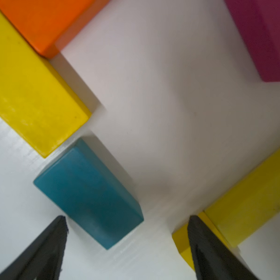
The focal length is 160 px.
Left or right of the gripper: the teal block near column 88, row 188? Left!
